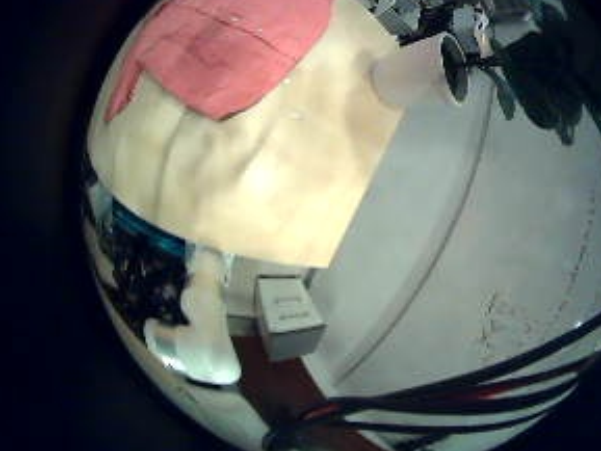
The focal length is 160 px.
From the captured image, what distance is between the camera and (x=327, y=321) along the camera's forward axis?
115.7 centimetres

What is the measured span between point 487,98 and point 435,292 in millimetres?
1107

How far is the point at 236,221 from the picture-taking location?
0.371 metres

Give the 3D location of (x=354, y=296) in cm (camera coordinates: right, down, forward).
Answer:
(31.3, 47.0, 95.5)

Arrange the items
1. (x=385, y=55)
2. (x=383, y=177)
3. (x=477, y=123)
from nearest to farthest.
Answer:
(x=385, y=55) < (x=477, y=123) < (x=383, y=177)

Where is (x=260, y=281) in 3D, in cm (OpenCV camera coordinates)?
(-33.2, 44.8, 130.4)

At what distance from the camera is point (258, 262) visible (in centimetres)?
137.2

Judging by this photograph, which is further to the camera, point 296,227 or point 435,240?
point 435,240

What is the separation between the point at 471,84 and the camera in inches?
10.54

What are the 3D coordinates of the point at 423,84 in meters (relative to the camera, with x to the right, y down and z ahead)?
(0.218, -0.279, 0.156)

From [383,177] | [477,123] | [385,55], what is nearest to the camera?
[385,55]

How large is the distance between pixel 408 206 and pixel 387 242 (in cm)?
23.4

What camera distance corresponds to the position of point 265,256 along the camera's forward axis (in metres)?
0.434

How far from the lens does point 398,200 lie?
29.33 inches

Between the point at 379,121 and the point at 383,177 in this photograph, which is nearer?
the point at 379,121

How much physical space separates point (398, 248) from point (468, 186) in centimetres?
48.6

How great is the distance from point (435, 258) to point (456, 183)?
1.249ft

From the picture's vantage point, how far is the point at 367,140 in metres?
0.351

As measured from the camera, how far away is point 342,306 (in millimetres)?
1043

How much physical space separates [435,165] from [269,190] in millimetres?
798

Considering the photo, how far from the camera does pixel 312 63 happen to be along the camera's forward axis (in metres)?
0.234

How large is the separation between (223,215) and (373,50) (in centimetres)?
56.7
